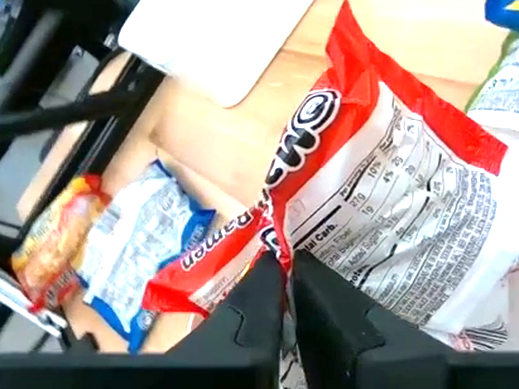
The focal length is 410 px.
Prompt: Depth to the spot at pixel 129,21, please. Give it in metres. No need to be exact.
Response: Approximately 0.40 metres

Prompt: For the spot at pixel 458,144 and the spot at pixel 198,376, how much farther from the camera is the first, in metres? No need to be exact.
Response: Approximately 0.08 metres

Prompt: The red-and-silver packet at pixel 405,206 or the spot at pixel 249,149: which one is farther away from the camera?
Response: The spot at pixel 249,149

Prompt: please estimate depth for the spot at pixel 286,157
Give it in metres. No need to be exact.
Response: Approximately 0.10 metres

